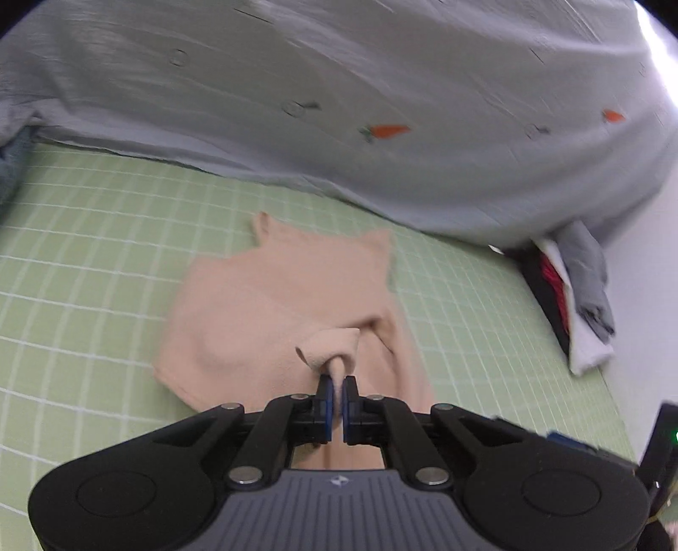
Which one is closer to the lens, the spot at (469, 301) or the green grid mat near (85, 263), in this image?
The green grid mat near (85, 263).
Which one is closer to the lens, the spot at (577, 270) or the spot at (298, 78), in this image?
The spot at (298, 78).
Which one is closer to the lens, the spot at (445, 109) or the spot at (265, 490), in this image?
The spot at (265, 490).
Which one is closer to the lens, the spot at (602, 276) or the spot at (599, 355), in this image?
The spot at (599, 355).
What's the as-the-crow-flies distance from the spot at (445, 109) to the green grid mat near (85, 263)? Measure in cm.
Around 49.9cm.
